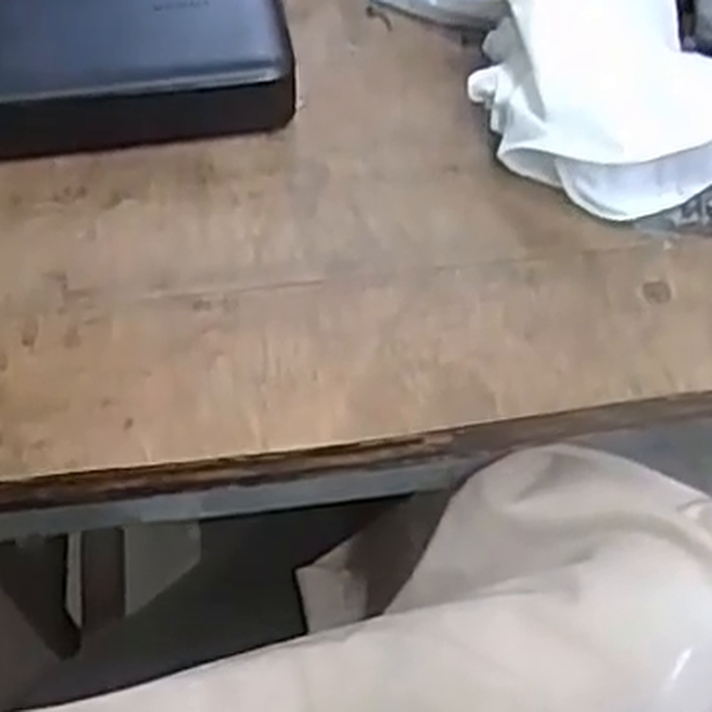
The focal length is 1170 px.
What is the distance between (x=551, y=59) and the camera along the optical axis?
33.5cm

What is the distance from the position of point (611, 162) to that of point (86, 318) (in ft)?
0.49

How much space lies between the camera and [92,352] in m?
0.31

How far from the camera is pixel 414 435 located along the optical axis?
295 millimetres

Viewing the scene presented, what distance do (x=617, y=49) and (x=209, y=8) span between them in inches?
4.96

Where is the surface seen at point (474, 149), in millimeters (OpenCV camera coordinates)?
(36, -63, 359)

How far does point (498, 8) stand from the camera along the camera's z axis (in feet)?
1.25

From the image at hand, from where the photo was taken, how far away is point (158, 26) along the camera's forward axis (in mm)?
360

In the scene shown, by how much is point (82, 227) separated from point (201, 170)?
4.2 centimetres

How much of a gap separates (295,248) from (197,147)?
0.05m

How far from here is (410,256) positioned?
32.8 cm

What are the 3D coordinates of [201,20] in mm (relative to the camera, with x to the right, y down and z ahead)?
(-48, -105, 363)

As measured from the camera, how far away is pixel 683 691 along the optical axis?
0.28 m

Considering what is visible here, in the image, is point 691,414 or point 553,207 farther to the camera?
point 553,207

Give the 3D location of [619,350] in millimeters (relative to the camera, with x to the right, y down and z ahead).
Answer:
(70, -2, 312)

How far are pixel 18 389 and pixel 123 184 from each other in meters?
0.08

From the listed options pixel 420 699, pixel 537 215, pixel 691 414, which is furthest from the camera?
pixel 537 215

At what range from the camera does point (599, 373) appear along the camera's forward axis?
0.30 m

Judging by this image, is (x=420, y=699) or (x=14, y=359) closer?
(x=420, y=699)

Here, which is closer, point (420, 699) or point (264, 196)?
point (420, 699)

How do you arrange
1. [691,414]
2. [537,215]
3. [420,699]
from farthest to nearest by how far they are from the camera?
[537,215], [691,414], [420,699]

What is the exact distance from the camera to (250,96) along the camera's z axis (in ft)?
1.16

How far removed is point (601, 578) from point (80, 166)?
0.638 feet
